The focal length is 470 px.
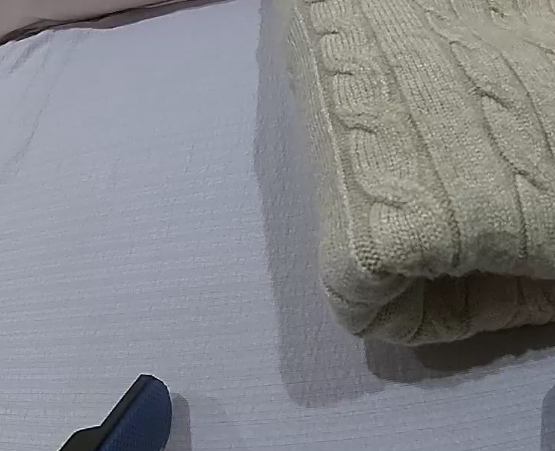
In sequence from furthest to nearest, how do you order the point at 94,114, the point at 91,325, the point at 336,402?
the point at 94,114 > the point at 91,325 > the point at 336,402

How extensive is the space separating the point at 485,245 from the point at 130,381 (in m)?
0.10

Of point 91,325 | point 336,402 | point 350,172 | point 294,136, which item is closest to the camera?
point 350,172

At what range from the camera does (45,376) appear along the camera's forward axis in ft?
0.42

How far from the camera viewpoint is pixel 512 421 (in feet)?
0.33

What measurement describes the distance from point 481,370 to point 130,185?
0.14 metres

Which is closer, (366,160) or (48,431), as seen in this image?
(366,160)

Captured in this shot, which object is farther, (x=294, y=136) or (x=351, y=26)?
(x=294, y=136)

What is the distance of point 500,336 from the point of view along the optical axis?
11.7 cm

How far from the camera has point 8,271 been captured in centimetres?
15.9

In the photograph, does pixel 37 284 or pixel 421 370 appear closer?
pixel 421 370

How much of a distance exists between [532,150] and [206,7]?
0.24 meters

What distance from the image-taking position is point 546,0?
13.0 centimetres

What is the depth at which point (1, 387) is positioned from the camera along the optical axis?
0.13m

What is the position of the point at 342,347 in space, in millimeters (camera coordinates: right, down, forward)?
(17, 33, 123)

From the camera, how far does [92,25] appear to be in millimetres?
285

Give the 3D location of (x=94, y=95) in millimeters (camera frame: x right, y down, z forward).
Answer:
(-96, -66, 223)

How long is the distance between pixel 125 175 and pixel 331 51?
10.2 cm

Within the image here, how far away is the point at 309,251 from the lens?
0.476ft

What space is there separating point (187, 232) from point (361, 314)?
0.08 meters

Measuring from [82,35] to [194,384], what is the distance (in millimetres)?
255

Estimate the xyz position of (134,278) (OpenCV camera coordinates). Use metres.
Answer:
(-0.047, 0.017, 0.149)

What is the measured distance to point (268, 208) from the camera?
0.16 metres
